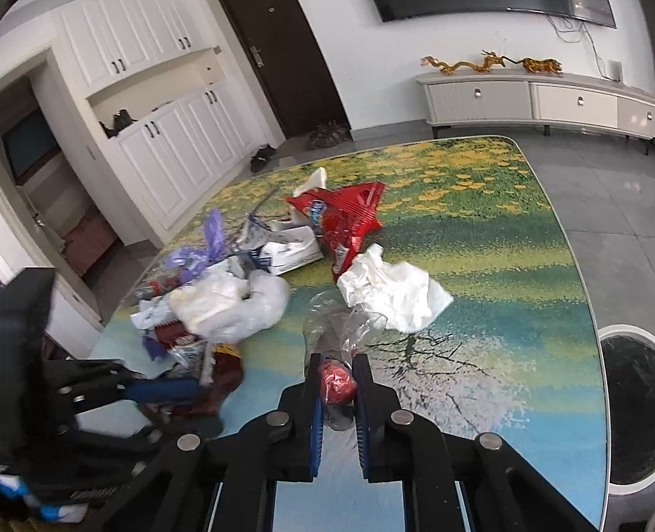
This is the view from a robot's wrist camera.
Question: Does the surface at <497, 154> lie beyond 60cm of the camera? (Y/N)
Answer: N.

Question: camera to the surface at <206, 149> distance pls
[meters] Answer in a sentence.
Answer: The surface at <206, 149> has a depth from the camera of 2.167m.

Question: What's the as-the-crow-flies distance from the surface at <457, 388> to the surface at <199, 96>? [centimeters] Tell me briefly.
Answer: Straight-line distance, the surface at <457, 388> to the surface at <199, 96>: 272.9cm.

